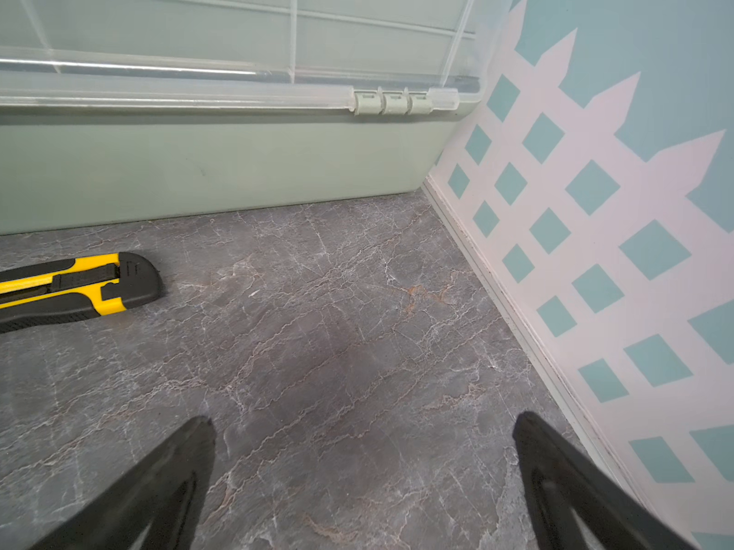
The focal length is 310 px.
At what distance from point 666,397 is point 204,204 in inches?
15.16

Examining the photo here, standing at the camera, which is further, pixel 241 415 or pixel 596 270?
pixel 596 270

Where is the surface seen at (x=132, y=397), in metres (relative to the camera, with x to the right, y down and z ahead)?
(-0.137, 0.066, 0.179)

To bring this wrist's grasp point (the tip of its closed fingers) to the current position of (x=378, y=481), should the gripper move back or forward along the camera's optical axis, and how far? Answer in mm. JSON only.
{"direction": "forward", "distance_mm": 91}

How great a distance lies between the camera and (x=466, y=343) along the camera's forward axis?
256mm

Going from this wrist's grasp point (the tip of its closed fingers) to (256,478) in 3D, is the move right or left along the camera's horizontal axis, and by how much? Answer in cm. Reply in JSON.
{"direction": "left", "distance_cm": 6.1}

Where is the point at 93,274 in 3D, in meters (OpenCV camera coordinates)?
(-0.173, 0.000, 0.193)

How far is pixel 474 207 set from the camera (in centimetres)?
37.7

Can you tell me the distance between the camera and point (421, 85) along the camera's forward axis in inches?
8.74

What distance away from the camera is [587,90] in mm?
246

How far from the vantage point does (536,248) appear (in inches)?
12.47

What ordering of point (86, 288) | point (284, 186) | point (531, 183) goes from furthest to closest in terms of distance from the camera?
point (531, 183), point (284, 186), point (86, 288)

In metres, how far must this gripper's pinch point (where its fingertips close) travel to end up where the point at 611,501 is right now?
0.06

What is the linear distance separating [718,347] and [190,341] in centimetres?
35.1

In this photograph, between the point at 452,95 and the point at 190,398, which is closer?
the point at 190,398

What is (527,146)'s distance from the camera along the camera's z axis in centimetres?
30.4

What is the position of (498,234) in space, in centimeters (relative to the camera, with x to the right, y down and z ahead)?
(15.1, -4.4, 35.4)

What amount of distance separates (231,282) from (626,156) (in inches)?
12.31

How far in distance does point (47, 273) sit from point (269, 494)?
0.605ft

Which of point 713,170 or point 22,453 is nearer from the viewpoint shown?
point 22,453

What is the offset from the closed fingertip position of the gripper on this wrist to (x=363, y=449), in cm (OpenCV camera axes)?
(-0.2, 5.3, 9.8)

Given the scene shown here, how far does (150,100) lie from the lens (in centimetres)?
15.6

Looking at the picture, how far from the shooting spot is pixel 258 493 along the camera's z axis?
0.17 metres

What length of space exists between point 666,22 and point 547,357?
0.863 ft

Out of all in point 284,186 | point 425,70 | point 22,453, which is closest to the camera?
point 22,453

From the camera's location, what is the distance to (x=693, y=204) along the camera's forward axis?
208 millimetres

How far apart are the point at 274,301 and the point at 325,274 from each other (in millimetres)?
47
